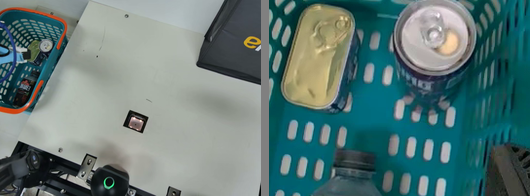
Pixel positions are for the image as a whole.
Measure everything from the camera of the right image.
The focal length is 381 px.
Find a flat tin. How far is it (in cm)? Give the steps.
Location: (318, 59)
Edges: (309, 108), (337, 7)
Span in pixels = √((337 − 309)² + (108 − 7)²) = 105 px
Physical span ≈ 10.5 cm
Depth = focal length × physical span / span in pixels = 381 × 10.5 / 105 = 38.1 cm
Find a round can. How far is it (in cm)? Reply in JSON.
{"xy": [434, 41], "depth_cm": 25.4}
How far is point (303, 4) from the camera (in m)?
0.40
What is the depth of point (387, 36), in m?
0.42
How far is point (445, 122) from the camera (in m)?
0.40
